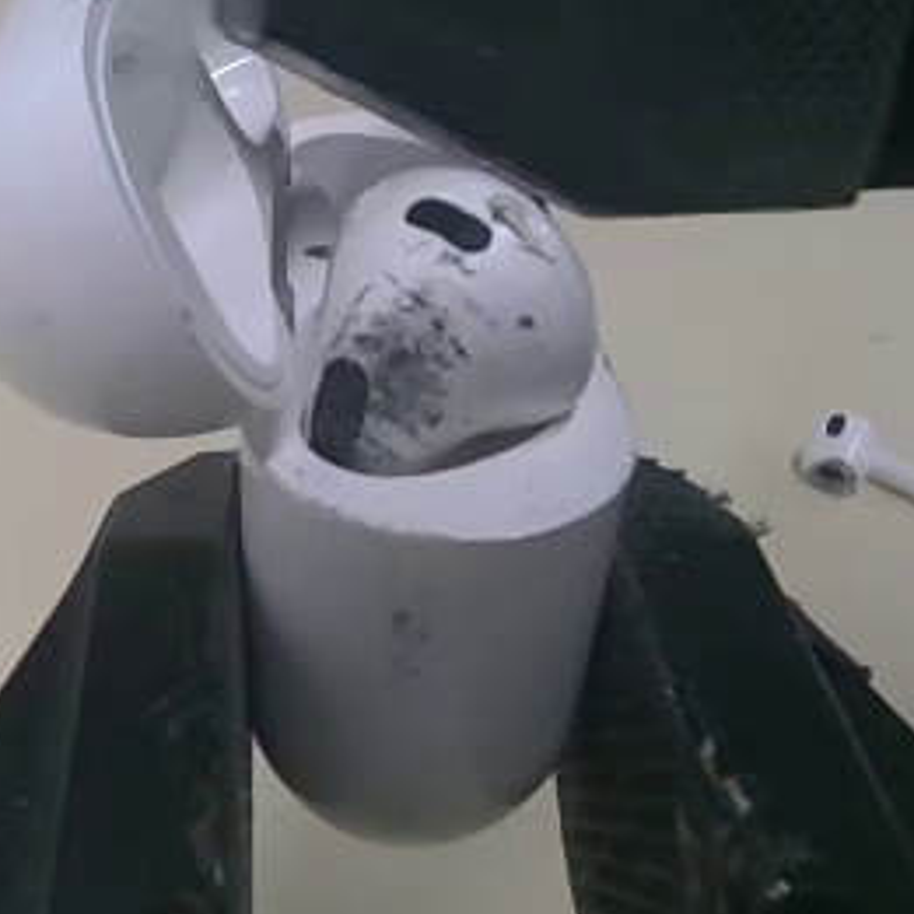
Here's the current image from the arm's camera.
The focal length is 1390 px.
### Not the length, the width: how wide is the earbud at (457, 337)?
0.6 inches

